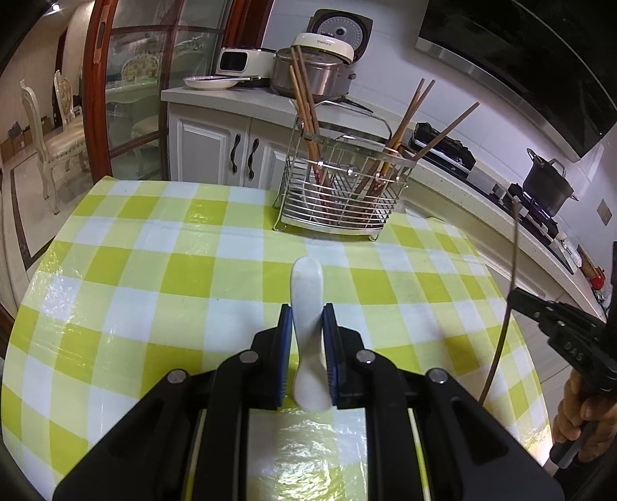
- Guess how far the spot at (137,210) is from the lens. In cm, please. No need to be exact. Don't use digits.
- twenty-eight centimetres
- need distance the spot at (487,264) to the spot at (361,71)
In cm, please. No need to be exact. Don't use digits.
- ninety-two centimetres
- Which lies at a shorter distance from the camera: the spot at (322,207) or the spot at (361,71)?
- the spot at (322,207)
- How far away from the viewer does the spot at (140,244) sit? In cm, please. No need to be exact. Don't use digits.
- twenty-five centimetres
- Between the spot at (140,244) and the spot at (191,358), how far is it? In cm, please. No need to be exact. Don't use digits.
- sixteen centimetres
- Let me know the depth of the spot at (191,358). In cm, please. No need to be exact. Don't use digits.
- eighteen centimetres
- How far does the spot at (487,264) lie from the point of view of this shot? In cm, please. No need to be exact. Don't use digits.
- fifty-three centimetres
- Report the point-to-point distance between the spot at (163,280) and the spot at (322,207). In cm, please. No need to be exact. Don't use digits.
- twenty-one centimetres
